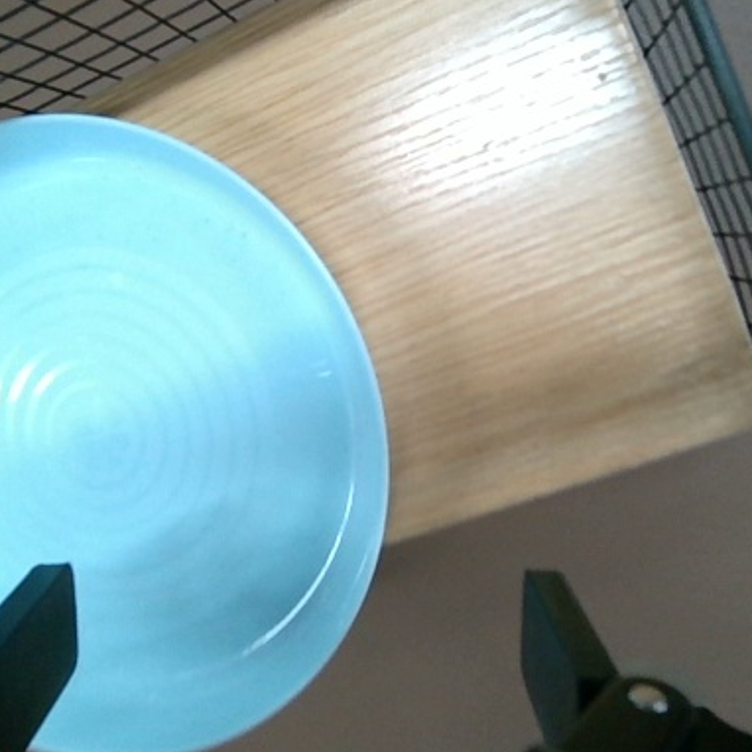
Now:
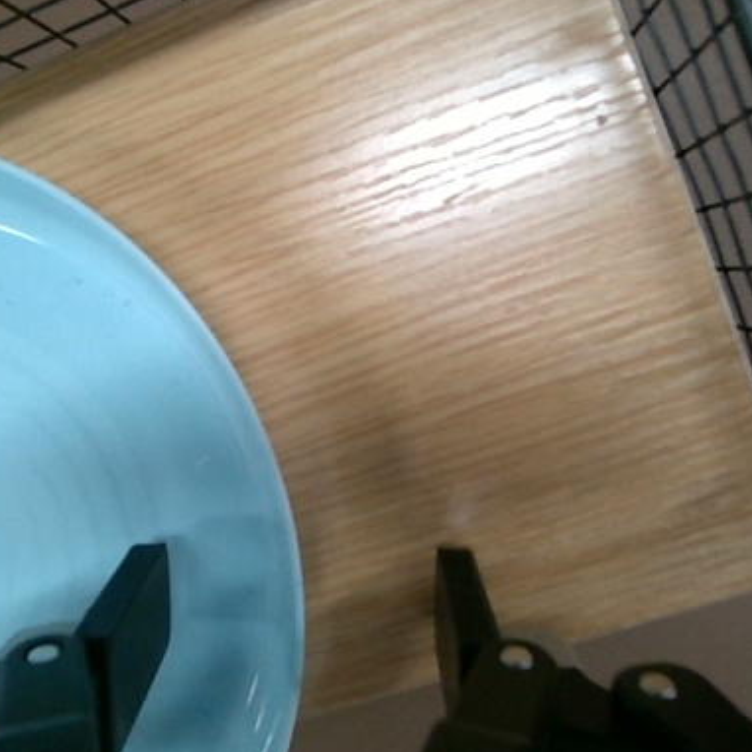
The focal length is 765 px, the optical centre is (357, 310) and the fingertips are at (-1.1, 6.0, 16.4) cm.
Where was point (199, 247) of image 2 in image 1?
[296, 190]
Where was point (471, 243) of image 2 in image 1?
[504, 177]
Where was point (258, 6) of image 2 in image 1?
[334, 3]
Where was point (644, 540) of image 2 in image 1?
[644, 398]
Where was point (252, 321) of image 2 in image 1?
[339, 245]
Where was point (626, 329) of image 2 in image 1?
[626, 238]
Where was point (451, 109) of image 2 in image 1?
[485, 74]
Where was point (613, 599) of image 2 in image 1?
[621, 444]
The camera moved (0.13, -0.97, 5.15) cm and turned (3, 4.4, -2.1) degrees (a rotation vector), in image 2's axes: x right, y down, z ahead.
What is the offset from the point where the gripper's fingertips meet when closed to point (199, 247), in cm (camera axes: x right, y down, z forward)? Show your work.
In image 1: (296, 190)
Lens distortion: small
Without the rotation = (296, 190) rotated by (-3, -4.4, 2.1) degrees = (241, 227)
Disparity in x = 241 − 199 = 42 px
Pixels from centre = 241 − 357 = -116 px
Depth = (focal length × move right − pixels from centre × move ahead) ÷ disparity = (765 × 0.13 − (-116) × 5.15) ÷ 42 = (99.45 − (-597.4)) ÷ 42 = 696.85 ÷ 42 = 16.6 cm
Right of the camera = (x − centre x) × depth ÷ focal length = (199 − 357) × 16.6 ÷ 765 = -3.4 cm
Down from the camera = (y − centre y) × depth ÷ focal length = (247 − 310) × 16.6 ÷ 765 = -1.4 cm
From the fingertips = (right, down, depth) − fingertips = (-3.4, -1.4, 16.6) − (-1.1, 6.0, 16.4) = (-2.3, -7.4, 0.2) cm
Between the fingers? no
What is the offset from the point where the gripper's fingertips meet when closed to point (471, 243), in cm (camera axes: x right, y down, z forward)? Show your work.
In image 1: (504, 177)
Lens distortion: small
Without the rotation = (504, 177) rotated by (-3, -4.4, 2.1) degrees = (447, 224)
Disparity in x = 447 − 471 = -24 px
Pixels from centre = 447 − 357 = 90 px
Depth = (focal length × move right − pixels from centre × move ahead) ÷ disparity = (765 × 0.13 − 90 × 5.15) ÷ (-24) = (99.45 − 463.5) ÷ (-24) = -364.05 ÷ (-24) = 15.2 cm
Right of the camera = (x − centre x) × depth ÷ focal length = (471 − 357) × 15.2 ÷ 765 = 2.3 cm
Down from the camera = (y − centre y) × depth ÷ focal length = (243 − 310) × 15.2 ÷ 765 = -1.3 cm
From the fingertips = (right, down, depth) − fingertips = (2.3, -1.3, 15.2) − (-1.1, 6.0, 16.4) = (3.4, -7.3, -1.2) cm
Between the fingers? no
